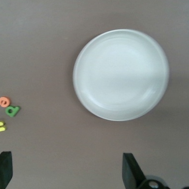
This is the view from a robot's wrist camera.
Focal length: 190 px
> From fingertips to the beige plate located at (x=121, y=75), what's the distance (inches)? Use a full sentence.
Measured at the fingertips, my distance to the beige plate located at (x=121, y=75) is 11.4 inches.
